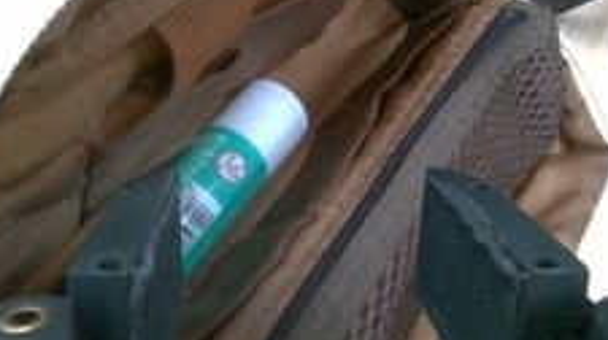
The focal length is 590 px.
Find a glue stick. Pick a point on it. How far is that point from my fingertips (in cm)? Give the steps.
Where the fingertips would meet: pixel (296, 217), depth ~ 11.4 cm
Glue stick: pixel (239, 152), depth ~ 17.2 cm
Forward = object depth - fingertip depth = 17.2 - 11.4 = 5.8 cm
Right of the fingertips ~ -1.2 cm
Down from the fingertips ~ -1.5 cm
Distance = sqrt(forward**2 + right**2 + down**2) = sqrt(5.8**2 + (-1.2)**2 + (-1.5)**2) = 6.1 cm
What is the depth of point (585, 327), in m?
0.071
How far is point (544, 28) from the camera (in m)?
0.191
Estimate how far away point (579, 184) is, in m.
0.187
